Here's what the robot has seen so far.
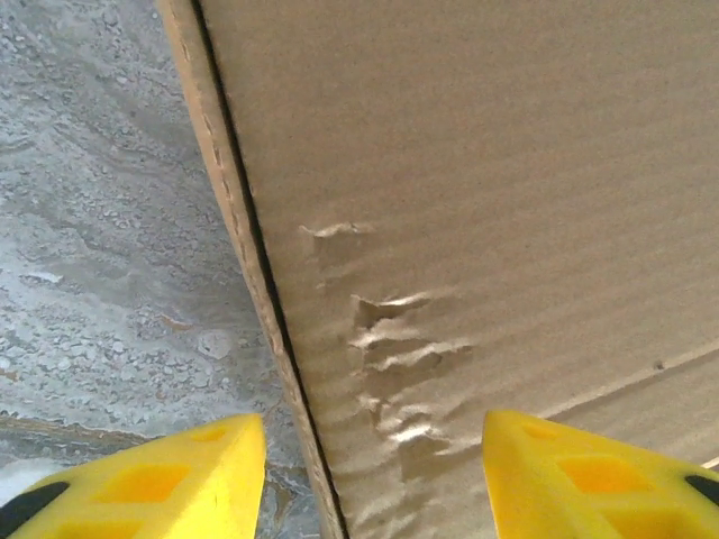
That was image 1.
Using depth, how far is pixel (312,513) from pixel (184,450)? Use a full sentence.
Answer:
Between pixel (312,513) and pixel (184,450), the distance is 4.3 inches.
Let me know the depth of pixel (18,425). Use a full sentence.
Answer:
The estimated depth of pixel (18,425) from the camera is 5.3 inches.
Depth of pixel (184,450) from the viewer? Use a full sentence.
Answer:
Along the camera's viewing axis, pixel (184,450) is 2.9 inches out.
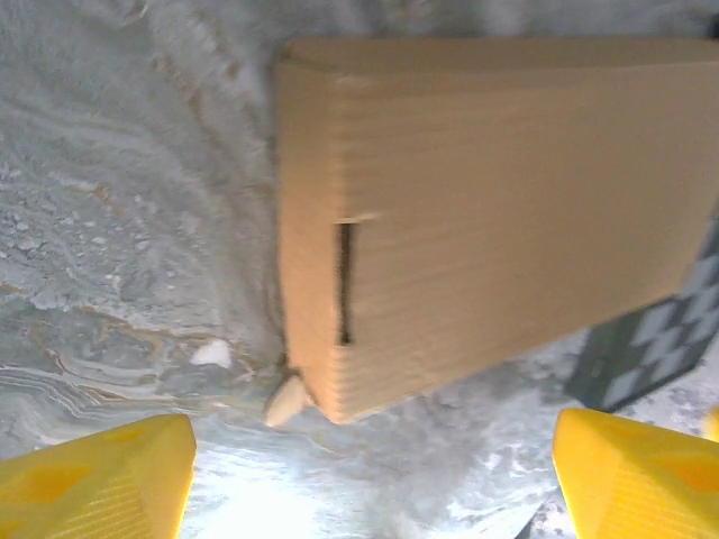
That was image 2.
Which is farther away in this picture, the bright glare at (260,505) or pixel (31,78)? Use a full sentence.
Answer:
Of the two, the bright glare at (260,505) and pixel (31,78), the farther is the bright glare at (260,505).
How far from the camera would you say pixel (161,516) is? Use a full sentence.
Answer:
Seen from the camera, pixel (161,516) lies at a depth of 3.2 inches.
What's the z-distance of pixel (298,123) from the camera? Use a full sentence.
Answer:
The depth of pixel (298,123) is 6.5 inches.
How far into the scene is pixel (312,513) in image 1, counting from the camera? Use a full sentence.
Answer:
Pixel (312,513) in image 1 sits 6.4 inches from the camera.
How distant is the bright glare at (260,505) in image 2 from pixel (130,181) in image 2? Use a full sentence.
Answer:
In the real scene, pixel (130,181) in image 2 and the bright glare at (260,505) in image 2 are separated by 9.8 inches, point to point.
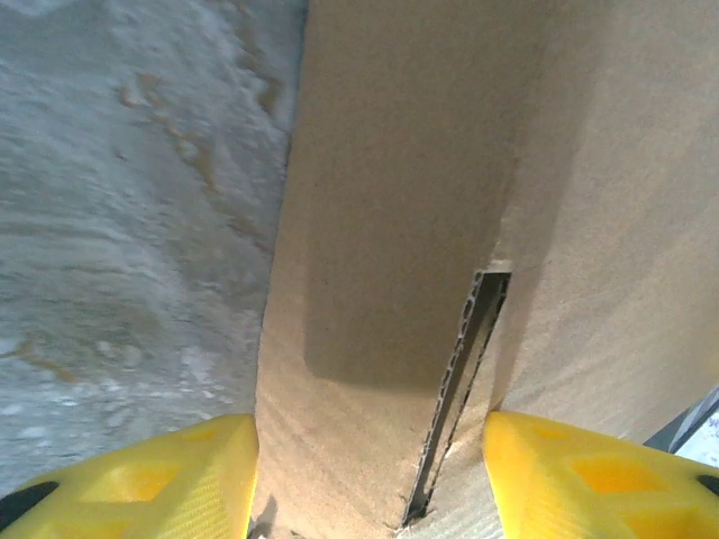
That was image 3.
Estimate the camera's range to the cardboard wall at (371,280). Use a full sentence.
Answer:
The cardboard wall at (371,280) is at a depth of 3.3 inches.
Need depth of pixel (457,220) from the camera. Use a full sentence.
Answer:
Measured from the camera, pixel (457,220) is 2.8 inches away.
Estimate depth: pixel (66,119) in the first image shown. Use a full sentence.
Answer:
Seen from the camera, pixel (66,119) in the first image shown lies at a depth of 5.0 inches.
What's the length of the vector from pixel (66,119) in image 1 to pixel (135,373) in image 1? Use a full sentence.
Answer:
Going straight from pixel (66,119) in image 1 to pixel (135,373) in image 1 covers 3.1 inches.
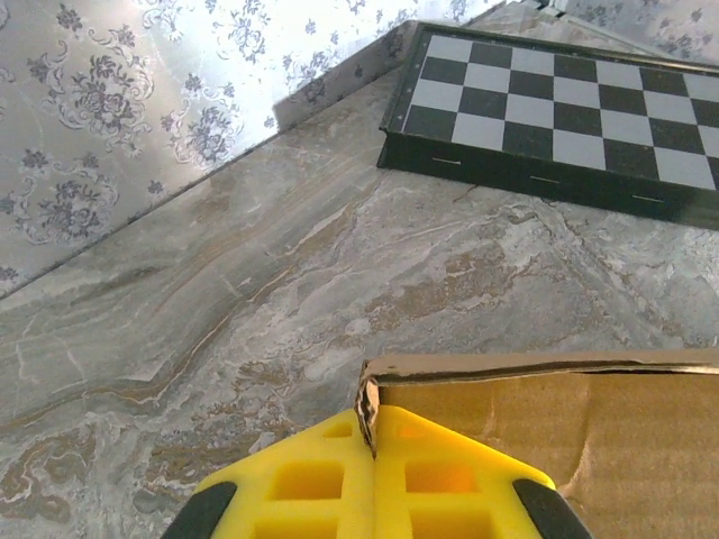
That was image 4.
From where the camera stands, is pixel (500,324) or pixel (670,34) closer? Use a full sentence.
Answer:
Checking pixel (500,324) against pixel (670,34), the one with less depth is pixel (500,324).
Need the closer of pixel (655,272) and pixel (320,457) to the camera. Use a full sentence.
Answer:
Measured from the camera, the closer of pixel (655,272) and pixel (320,457) is pixel (320,457).
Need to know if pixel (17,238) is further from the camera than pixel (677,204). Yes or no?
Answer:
No.
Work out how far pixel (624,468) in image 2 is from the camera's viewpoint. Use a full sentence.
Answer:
The range from the camera to pixel (624,468) in image 2 is 2.7 inches.
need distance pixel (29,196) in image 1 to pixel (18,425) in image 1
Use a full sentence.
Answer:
Going straight from pixel (29,196) in image 1 to pixel (18,425) in image 1 covers 2.8 inches.
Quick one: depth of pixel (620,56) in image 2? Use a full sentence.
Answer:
Pixel (620,56) in image 2 has a depth from the camera of 8.1 inches.
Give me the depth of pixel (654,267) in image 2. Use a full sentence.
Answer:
Measured from the camera, pixel (654,267) in image 2 is 11.3 inches away.
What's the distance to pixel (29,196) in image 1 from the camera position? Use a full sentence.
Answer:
Pixel (29,196) in image 1 has a depth from the camera of 5.0 inches.
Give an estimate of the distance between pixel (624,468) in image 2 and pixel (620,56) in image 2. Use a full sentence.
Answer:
The distance separating pixel (624,468) in image 2 and pixel (620,56) in image 2 is roughly 8.1 inches.
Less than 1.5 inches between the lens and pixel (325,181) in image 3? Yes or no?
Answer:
No.
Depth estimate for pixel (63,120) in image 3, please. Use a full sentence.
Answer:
The distance from the camera to pixel (63,120) in image 3 is 2.8 inches.
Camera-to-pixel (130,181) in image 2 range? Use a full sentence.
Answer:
Pixel (130,181) in image 2 sits 6.7 inches from the camera.
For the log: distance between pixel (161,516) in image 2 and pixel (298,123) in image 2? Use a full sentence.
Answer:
Pixel (161,516) in image 2 and pixel (298,123) in image 2 are 5.2 inches apart.
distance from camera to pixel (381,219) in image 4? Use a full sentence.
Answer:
The depth of pixel (381,219) in image 4 is 13.9 inches.
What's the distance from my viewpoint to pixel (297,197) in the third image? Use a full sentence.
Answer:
The camera is separated from pixel (297,197) in the third image by 3.8 inches.
